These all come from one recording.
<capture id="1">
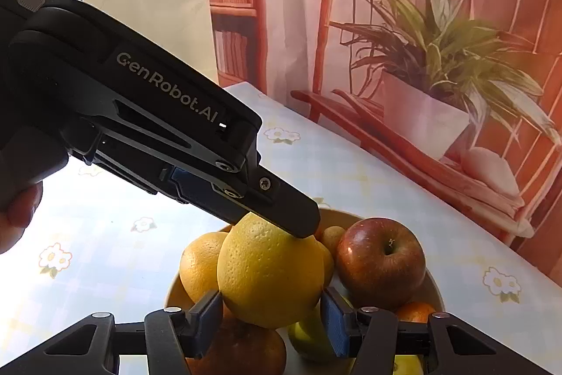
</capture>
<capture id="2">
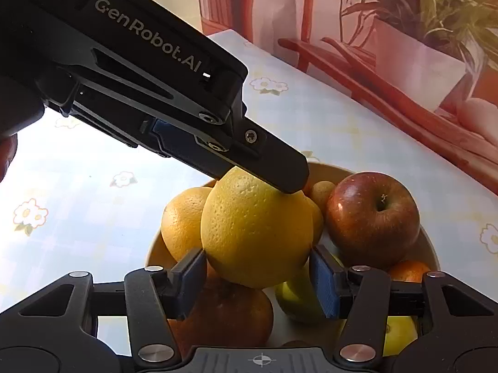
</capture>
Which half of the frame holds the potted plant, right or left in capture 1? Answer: Right.
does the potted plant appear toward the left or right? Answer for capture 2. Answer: Right.
